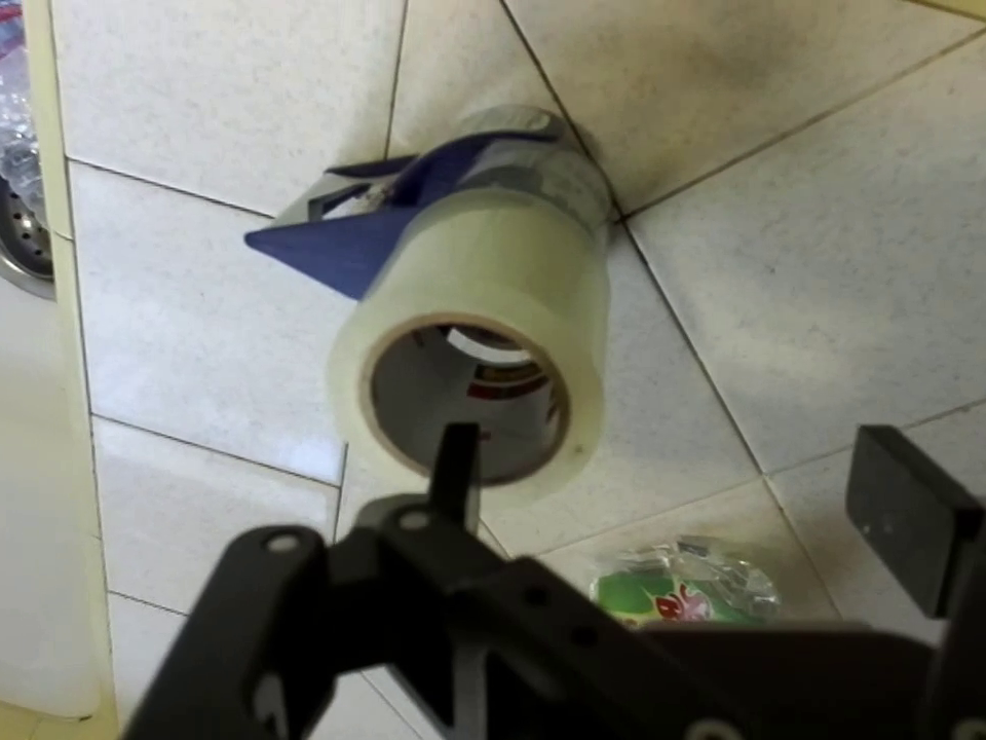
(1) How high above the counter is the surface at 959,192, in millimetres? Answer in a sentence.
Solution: Its height is 0 millimeters.
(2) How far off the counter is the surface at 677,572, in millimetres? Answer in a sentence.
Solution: It's 17 millimeters up.
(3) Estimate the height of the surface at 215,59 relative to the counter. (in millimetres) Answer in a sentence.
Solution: It's 0 millimeters up.
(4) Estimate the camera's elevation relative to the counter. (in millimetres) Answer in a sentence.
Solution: It's 228 millimeters up.
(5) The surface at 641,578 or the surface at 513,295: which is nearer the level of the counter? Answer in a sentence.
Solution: It's the surface at 641,578.
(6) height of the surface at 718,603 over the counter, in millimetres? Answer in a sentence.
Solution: Its height is 24 millimeters.
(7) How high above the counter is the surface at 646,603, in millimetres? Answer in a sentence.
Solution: Its height is 18 millimeters.
